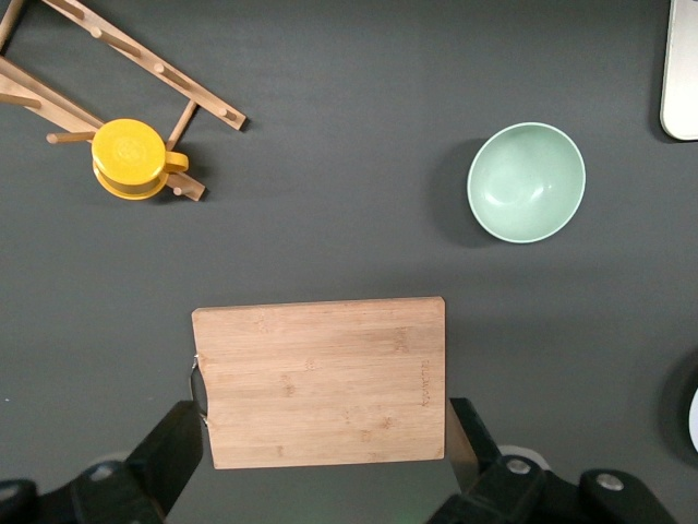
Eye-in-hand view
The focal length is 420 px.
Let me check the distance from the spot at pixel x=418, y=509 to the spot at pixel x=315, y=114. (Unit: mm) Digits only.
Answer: 584
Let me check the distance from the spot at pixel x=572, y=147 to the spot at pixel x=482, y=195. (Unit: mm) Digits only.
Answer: 110
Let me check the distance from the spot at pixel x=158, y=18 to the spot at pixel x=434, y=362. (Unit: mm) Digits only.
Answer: 544
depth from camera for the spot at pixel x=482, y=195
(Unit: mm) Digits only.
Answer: 520
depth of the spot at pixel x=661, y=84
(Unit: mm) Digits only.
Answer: 509
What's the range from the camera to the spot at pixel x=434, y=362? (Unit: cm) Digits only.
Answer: 57.0
